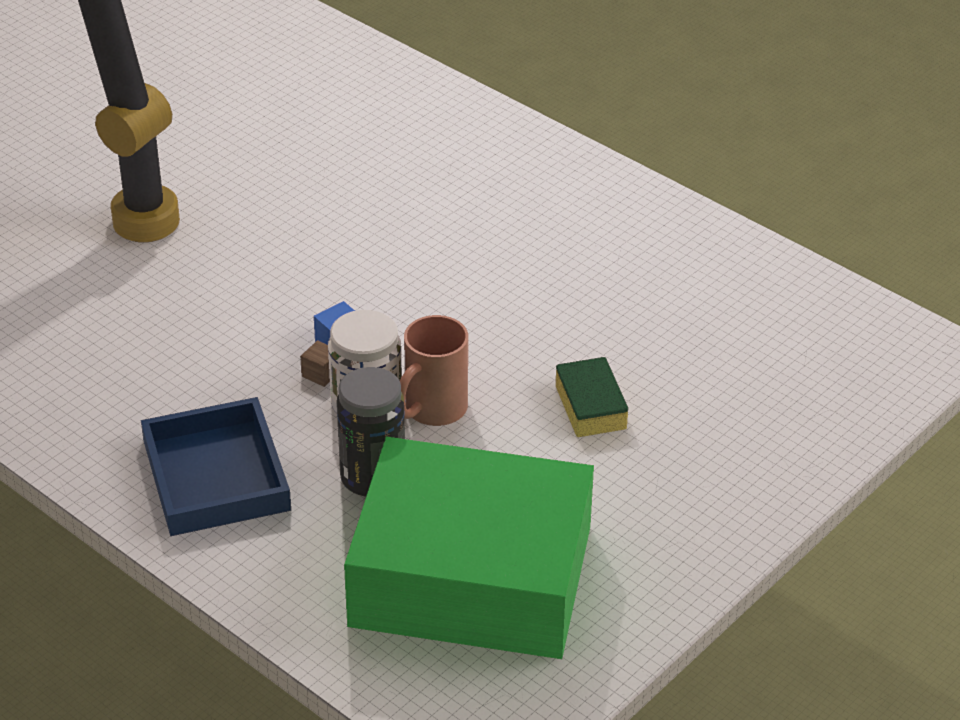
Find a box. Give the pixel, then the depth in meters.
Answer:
[470,547], 2.035 meters

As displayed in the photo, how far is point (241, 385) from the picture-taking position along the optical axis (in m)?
2.340

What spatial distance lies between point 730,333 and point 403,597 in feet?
1.899

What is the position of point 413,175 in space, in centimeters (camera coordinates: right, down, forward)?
(-8.2, -22.7, 263.2)

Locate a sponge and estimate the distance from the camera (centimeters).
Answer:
(591, 397), 228.1 centimeters

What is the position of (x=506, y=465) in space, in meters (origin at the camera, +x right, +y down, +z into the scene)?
(0.026, 0.105, 2.120)

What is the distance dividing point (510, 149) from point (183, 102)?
1.414 ft

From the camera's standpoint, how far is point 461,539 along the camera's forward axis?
80.44 inches

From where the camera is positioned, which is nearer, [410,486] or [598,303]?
[410,486]

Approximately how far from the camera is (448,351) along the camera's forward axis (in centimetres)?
230.6

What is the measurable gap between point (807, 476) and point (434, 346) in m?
0.421

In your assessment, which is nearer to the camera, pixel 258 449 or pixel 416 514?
pixel 416 514

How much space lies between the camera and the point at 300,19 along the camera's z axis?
2896 mm

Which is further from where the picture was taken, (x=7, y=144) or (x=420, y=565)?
(x=7, y=144)

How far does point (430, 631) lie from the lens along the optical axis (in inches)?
81.00

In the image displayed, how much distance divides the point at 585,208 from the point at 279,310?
15.98 inches

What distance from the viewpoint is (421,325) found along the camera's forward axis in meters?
2.279

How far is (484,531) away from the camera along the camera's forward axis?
80.76 inches

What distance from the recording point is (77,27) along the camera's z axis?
2.878 metres
